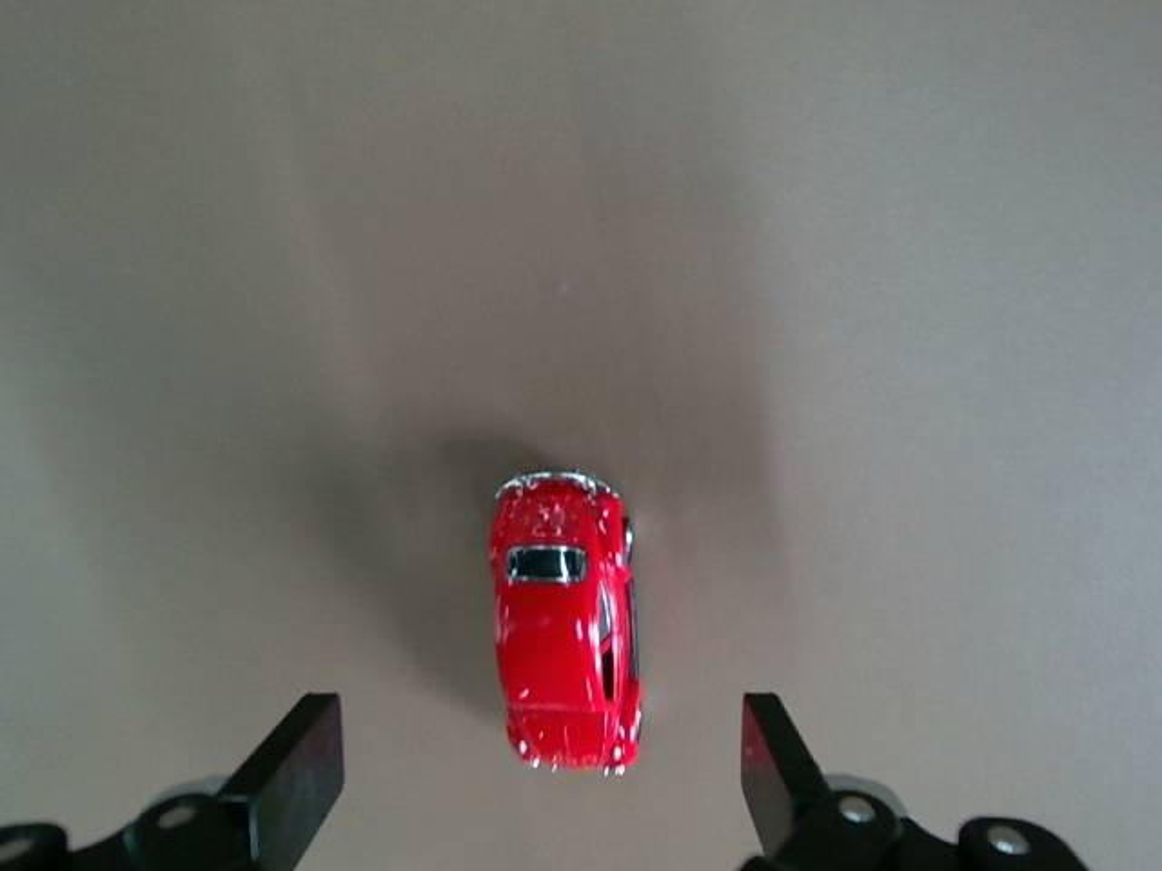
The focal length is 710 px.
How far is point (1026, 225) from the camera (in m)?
0.19
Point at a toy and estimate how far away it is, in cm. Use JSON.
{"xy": [563, 534], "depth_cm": 20.9}
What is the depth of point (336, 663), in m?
0.28
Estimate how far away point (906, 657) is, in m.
0.23
